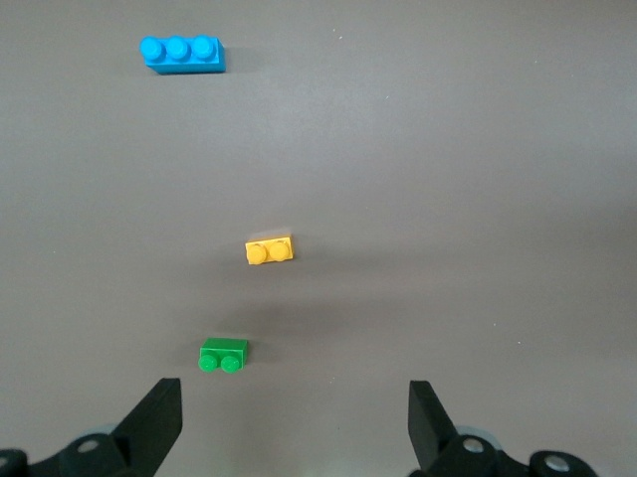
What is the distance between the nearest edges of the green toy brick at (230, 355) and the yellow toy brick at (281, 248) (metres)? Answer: 0.13
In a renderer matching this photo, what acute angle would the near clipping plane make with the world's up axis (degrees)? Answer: 80
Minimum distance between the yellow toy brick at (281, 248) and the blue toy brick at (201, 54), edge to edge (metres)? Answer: 0.23
